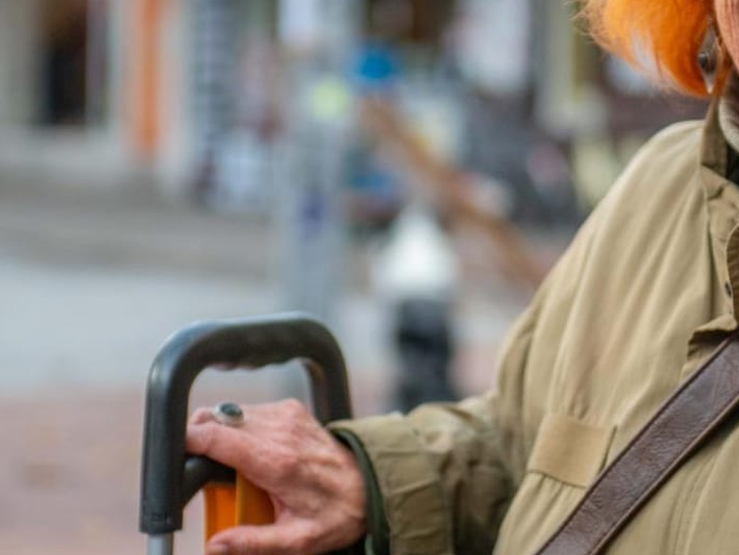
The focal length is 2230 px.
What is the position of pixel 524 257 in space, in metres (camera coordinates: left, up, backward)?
(-0.78, 0.10, -11.24)

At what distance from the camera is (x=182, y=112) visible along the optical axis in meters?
23.8

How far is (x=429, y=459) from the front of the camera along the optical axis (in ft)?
8.17

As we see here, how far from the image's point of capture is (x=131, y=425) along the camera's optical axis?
27.4 feet

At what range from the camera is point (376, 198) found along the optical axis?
1787 centimetres

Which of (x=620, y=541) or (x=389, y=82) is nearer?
(x=620, y=541)

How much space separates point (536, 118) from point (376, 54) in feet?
5.17

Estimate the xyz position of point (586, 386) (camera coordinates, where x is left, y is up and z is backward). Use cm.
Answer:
(-23, -11, -235)

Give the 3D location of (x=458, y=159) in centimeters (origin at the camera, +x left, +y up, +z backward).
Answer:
(-70, 93, -1761)

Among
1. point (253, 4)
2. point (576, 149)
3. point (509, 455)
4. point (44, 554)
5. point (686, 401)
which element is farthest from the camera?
point (253, 4)

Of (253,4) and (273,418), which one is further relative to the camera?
(253,4)

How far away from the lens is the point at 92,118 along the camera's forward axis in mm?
26195

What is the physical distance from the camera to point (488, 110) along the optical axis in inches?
692

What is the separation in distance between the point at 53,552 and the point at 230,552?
3.80 meters

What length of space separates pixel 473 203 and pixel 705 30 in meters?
8.79

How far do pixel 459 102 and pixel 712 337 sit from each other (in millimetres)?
16065

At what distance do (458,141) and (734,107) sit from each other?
15529mm

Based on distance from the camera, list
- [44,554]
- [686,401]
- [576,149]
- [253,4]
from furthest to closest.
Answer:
1. [253,4]
2. [576,149]
3. [44,554]
4. [686,401]

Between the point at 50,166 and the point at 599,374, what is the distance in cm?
2455

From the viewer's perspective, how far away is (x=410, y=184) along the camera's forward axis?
505 inches

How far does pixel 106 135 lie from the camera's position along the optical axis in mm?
25666

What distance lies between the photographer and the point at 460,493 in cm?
251

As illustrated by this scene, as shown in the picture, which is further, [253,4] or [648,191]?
[253,4]
